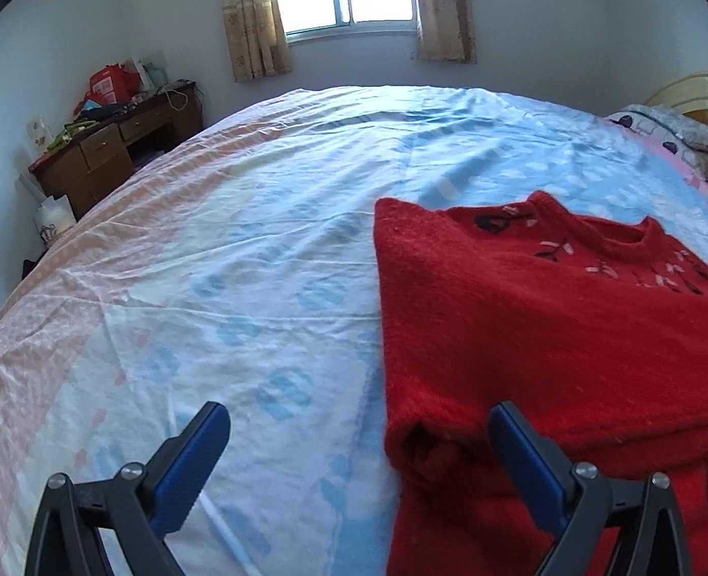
Operator: Looking at this photo, what's the depth of the bed sheet near x=238, y=272 (inches)?
Robot: 8.5
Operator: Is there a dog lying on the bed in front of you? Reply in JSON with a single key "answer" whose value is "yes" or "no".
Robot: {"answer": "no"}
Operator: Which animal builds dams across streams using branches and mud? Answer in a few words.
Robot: The beaver
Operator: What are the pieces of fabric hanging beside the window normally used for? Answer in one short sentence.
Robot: They are used to cover the window to block light and give privacy.
Operator: Given the point at x=100, y=359 and the point at x=360, y=417, return the one closer to the camera.
Robot: point at x=360, y=417
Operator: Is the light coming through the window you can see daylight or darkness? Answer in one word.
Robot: Daylight
Operator: farther from camera: the point at x=393, y=106 than the red knit sweater near x=544, y=335?
Robot: Yes.
